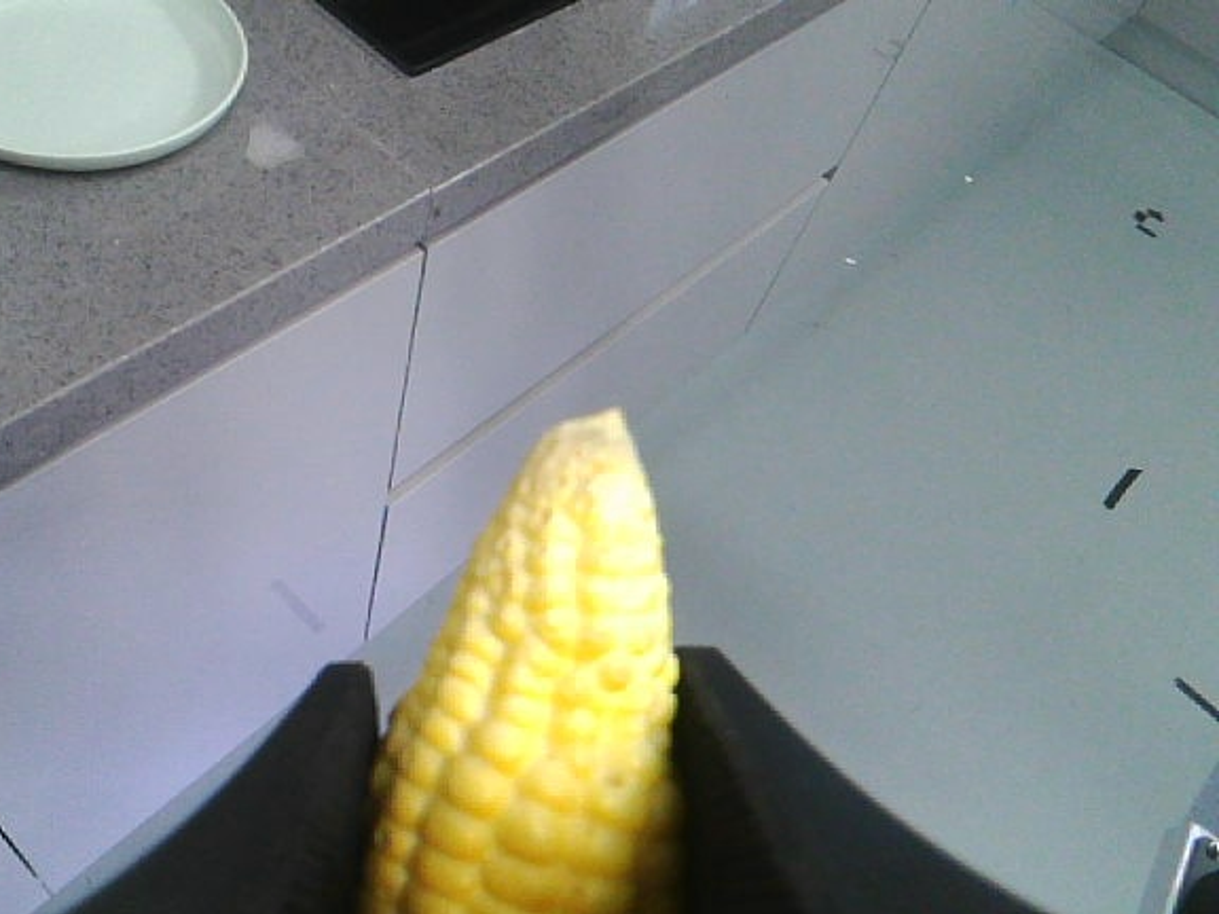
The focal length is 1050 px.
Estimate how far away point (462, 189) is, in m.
0.684
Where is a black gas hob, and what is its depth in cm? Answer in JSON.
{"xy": [417, 32], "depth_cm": 73.8}
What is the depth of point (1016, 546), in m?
1.715
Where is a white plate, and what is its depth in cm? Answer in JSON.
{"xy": [41, 83], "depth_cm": 63.5}
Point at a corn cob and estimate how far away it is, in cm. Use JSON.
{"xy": [521, 883], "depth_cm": 9.9}
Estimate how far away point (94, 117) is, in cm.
62.8
